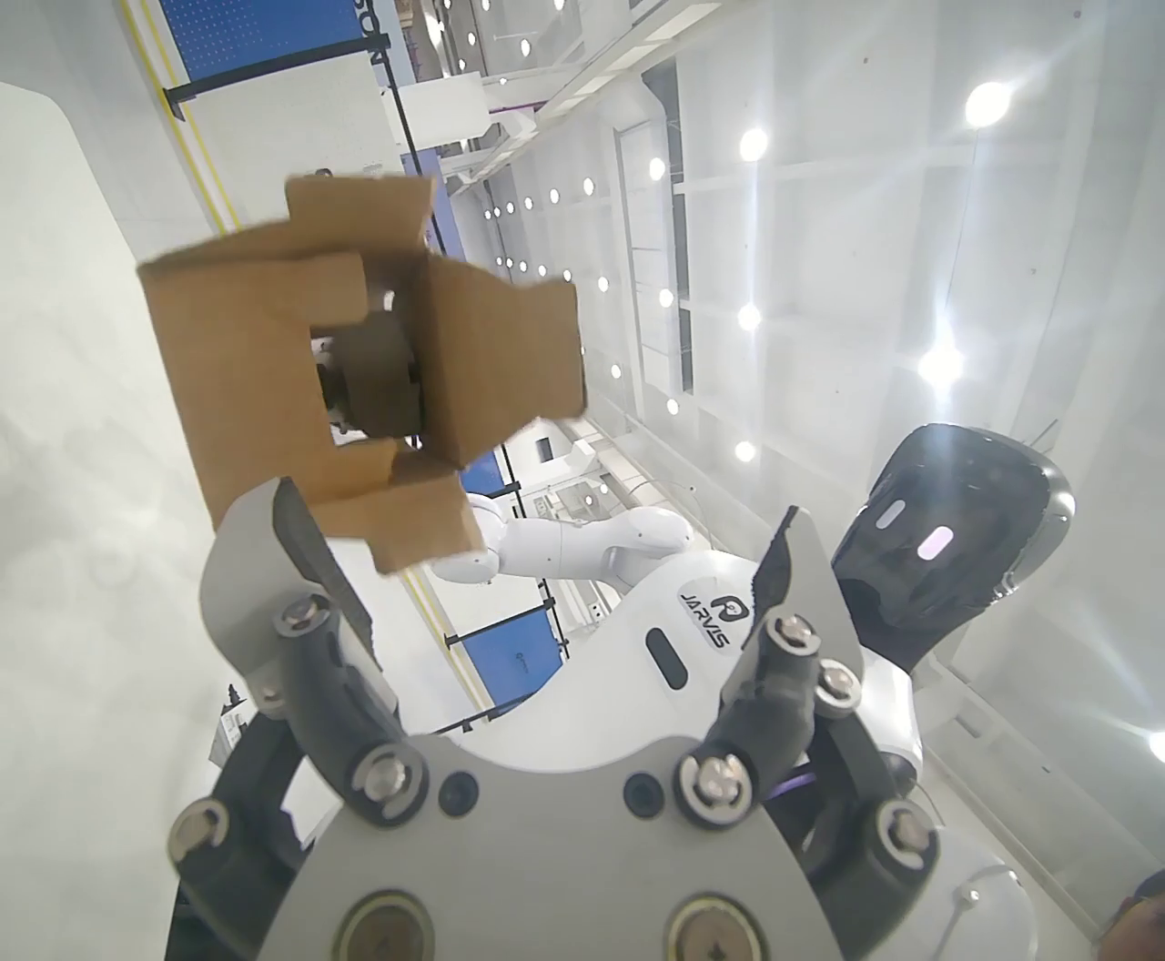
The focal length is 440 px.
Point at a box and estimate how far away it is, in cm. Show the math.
Position in the image: (237, 305)
Edges: (181, 420), (576, 311)
Size in the image = sqrt((576 - 181)^2 + (420 - 311)^2) = 410 px
True size: about 11.7 cm
Distance = focal length * true size / size in the image = 440 * 11.7 / 410 = 12.6 cm
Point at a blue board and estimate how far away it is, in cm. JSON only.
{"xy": [232, 41], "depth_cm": 189.3}
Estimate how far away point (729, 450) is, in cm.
559.5
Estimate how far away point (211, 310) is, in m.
0.116
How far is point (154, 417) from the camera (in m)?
0.463
